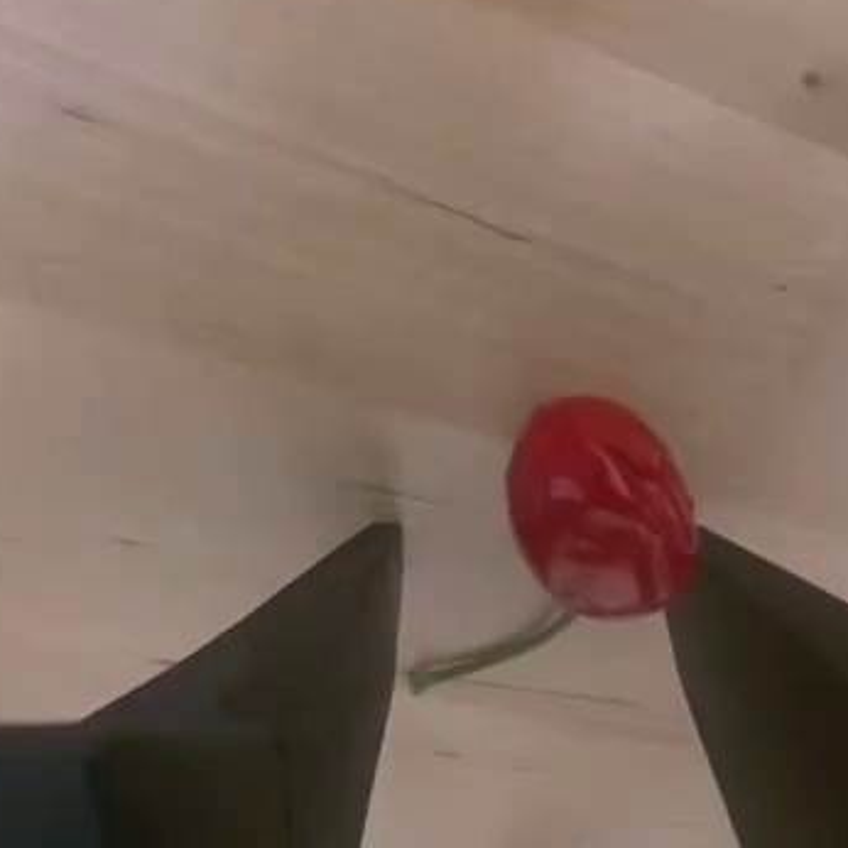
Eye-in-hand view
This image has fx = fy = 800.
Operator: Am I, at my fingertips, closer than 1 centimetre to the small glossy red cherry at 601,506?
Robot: No.
